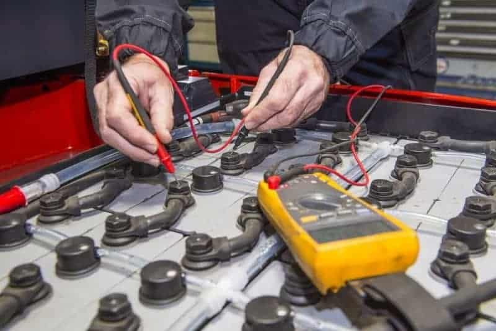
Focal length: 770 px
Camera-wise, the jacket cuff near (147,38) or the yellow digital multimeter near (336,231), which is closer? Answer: The yellow digital multimeter.
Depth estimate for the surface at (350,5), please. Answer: Around 1.133 m.
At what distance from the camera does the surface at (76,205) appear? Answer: Around 0.959 m.
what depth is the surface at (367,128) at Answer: Around 1.236 m.
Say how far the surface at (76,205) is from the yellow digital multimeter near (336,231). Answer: Around 0.357 m.
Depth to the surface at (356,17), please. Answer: Around 1.140 m.
